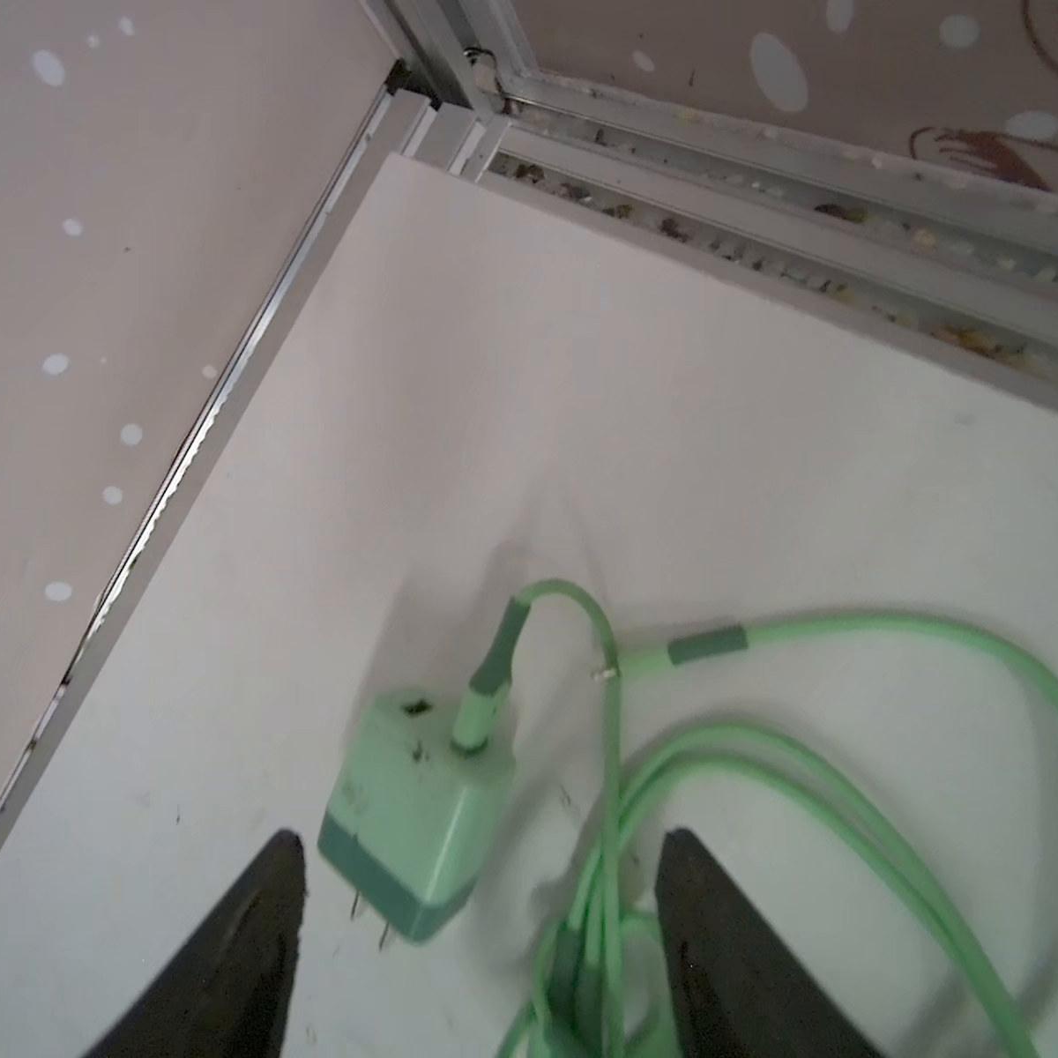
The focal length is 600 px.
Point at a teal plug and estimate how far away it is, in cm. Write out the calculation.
Position in the image: (420, 795)
Edge pixels: (335, 783), (491, 845)
Size in pixels = sqrt((491 - 335)**2 + (845 - 783)**2) = 168 px
Real size ~ 4.4 cm
Distance = focal length * real size / size in pixels = 600 * 4.4 / 168 = 15.7 cm
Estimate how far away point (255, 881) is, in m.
0.08
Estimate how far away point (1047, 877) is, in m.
0.12
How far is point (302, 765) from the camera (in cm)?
20.1
